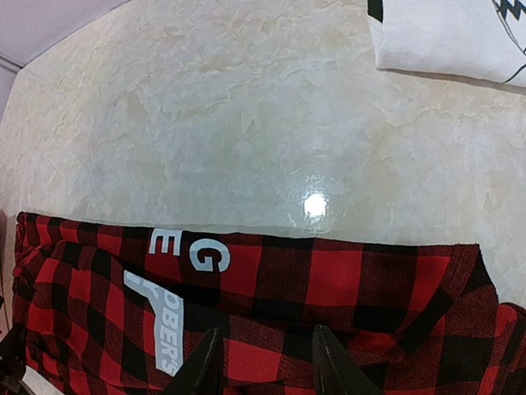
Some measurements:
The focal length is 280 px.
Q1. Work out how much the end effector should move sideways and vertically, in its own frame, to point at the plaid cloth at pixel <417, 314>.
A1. right by 3.9 inches and down by 1.8 inches

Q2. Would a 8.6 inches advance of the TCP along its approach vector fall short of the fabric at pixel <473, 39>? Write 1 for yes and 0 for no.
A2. 0

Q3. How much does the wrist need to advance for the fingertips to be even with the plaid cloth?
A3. 1.7 inches

